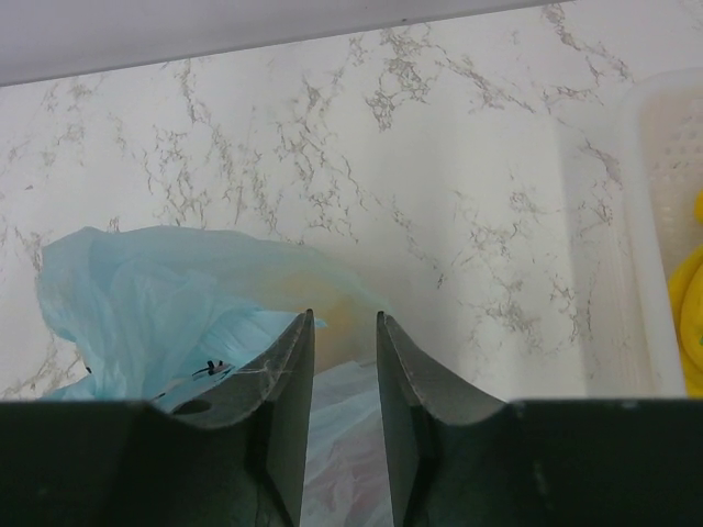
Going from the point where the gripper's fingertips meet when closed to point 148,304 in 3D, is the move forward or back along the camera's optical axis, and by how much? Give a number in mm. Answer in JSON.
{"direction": "forward", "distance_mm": 22}

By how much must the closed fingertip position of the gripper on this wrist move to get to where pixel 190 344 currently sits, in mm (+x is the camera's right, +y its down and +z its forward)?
(-61, 11, 21)

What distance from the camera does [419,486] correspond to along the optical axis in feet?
0.232

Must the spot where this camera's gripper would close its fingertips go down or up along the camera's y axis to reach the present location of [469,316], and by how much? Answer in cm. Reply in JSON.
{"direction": "down", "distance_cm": 2.2}

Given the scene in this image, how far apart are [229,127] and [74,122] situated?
232 mm

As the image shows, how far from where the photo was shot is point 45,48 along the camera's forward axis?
0.564m

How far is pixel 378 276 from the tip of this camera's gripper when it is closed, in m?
0.238

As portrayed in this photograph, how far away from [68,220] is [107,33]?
244 mm

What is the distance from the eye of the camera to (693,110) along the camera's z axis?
0.280 meters

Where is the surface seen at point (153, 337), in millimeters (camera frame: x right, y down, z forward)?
(-76, 28, 166)

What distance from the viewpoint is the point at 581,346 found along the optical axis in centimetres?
32.8

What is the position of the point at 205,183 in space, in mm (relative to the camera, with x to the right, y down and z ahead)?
(-156, -88, 466)

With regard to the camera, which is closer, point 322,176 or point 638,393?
point 638,393

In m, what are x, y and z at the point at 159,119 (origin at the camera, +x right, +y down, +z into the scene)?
(-0.230, -0.176, 0.516)

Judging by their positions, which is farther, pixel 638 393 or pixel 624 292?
pixel 624 292

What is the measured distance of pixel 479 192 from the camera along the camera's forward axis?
38.9 centimetres

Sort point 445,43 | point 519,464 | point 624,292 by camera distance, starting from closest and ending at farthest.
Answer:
1. point 519,464
2. point 624,292
3. point 445,43

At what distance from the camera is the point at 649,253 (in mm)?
238

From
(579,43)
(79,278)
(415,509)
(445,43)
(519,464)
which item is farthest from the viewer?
(445,43)

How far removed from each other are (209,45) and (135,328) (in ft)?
1.621

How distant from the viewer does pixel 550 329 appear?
33.7 cm

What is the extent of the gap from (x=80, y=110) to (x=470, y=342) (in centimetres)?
56.2

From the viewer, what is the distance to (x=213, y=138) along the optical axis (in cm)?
48.5

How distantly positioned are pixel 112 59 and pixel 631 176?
62.2 centimetres

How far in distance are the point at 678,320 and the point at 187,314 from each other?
290 mm

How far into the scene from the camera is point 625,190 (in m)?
0.258

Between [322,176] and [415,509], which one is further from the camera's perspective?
[322,176]
